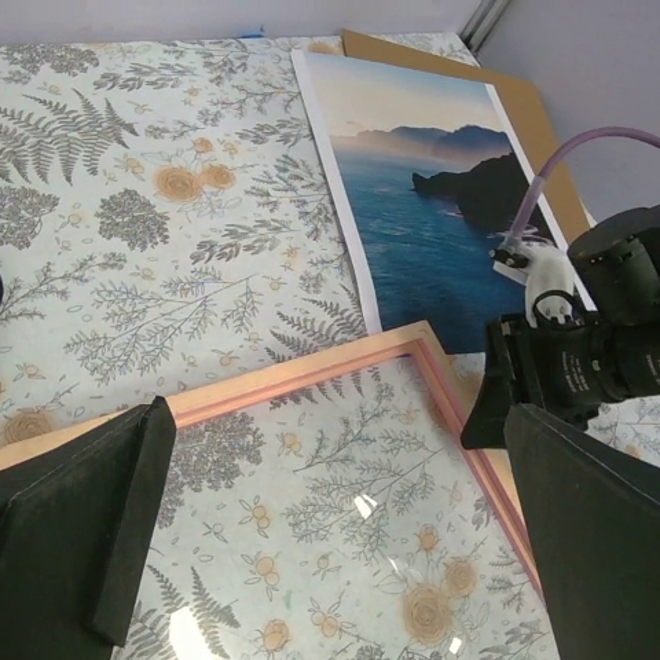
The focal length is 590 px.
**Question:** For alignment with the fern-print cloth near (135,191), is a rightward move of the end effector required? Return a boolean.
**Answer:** false

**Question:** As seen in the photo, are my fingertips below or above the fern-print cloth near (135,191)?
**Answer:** below

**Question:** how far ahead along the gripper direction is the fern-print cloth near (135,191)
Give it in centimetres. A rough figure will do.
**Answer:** 34

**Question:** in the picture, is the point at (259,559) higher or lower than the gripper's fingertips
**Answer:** lower

